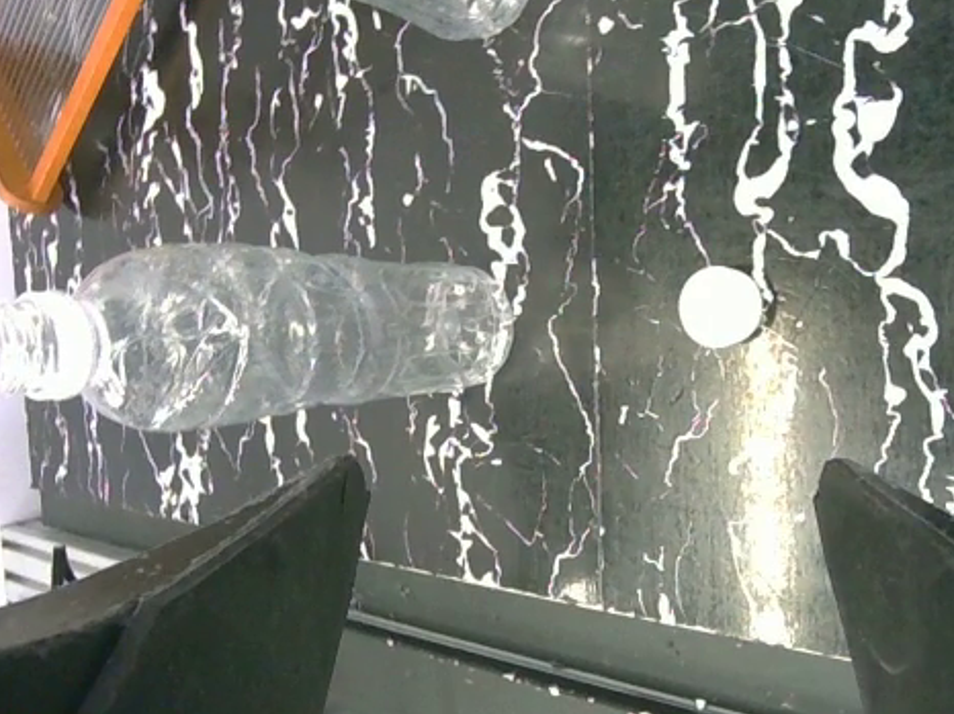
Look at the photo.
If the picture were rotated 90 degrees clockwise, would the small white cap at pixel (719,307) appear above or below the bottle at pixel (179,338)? below
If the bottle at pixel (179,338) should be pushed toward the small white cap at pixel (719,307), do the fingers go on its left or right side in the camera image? left
